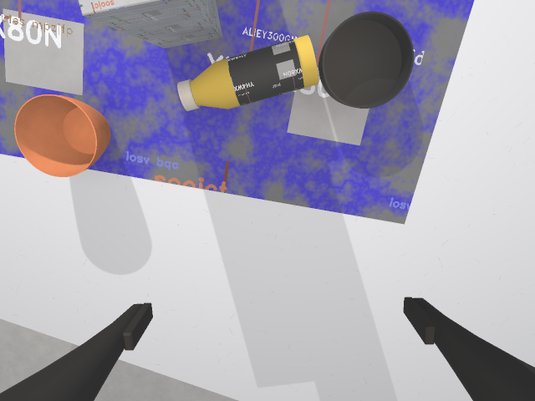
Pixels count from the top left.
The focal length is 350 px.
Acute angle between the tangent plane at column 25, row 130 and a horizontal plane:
83 degrees
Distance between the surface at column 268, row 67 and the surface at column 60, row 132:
25.2 cm
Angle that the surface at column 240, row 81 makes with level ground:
4 degrees
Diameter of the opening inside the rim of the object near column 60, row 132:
8.0 cm
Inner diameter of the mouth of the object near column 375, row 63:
8.6 cm
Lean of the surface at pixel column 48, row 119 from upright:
15 degrees
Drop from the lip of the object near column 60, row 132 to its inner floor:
5.9 cm
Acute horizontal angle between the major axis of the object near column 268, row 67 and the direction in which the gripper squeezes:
13 degrees
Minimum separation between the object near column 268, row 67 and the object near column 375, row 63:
0.6 cm
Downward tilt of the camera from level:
73 degrees
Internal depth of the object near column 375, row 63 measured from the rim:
2.9 cm
